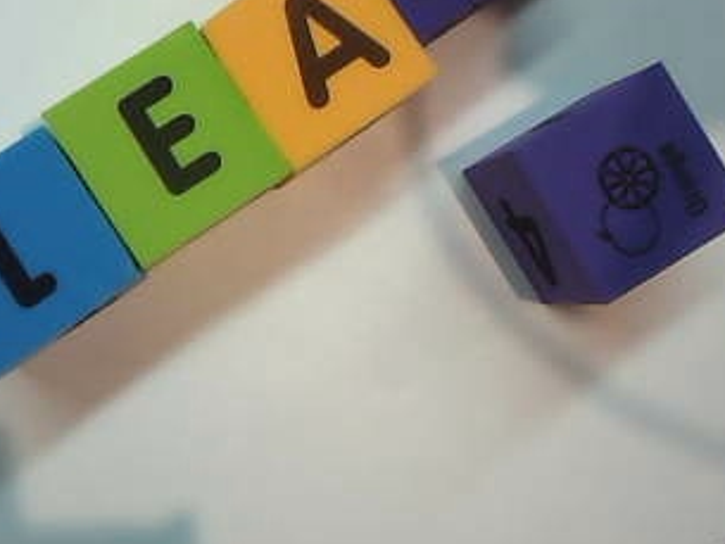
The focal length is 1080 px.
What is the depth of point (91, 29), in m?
0.342
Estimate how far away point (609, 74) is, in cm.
35.5
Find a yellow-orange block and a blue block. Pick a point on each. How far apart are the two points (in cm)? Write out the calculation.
Yellow-orange block: at (314, 43), depth ≈ 29.4 cm
Blue block: at (15, 250), depth ≈ 28.5 cm
Gap across the image ≈ 9.8 cm
Depth gap = 29.4 - 28.5 = 0.9 cm
Distance = √(gap across the image² + depth gap²) = √(9.8² + 0.9²) = 9.8 cm
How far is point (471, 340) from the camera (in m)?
0.347
